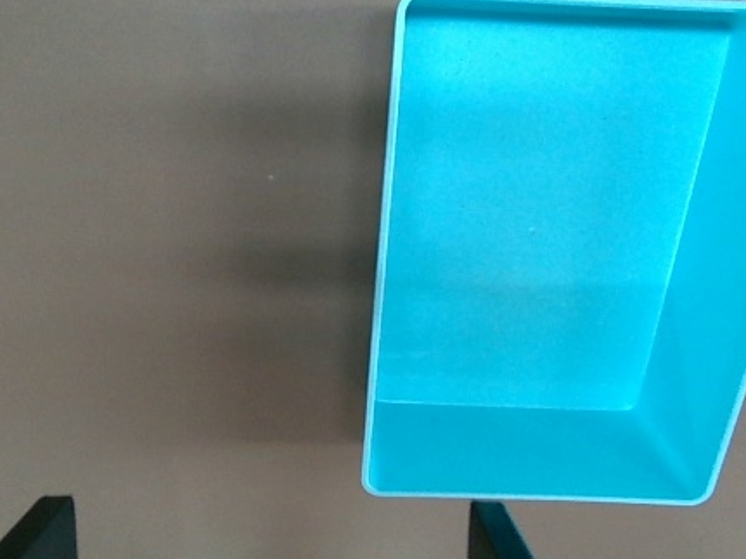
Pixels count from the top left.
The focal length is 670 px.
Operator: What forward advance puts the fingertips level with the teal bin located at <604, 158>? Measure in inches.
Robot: 12.3 in
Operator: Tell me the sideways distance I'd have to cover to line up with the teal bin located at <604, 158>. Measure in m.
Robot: right by 0.210 m
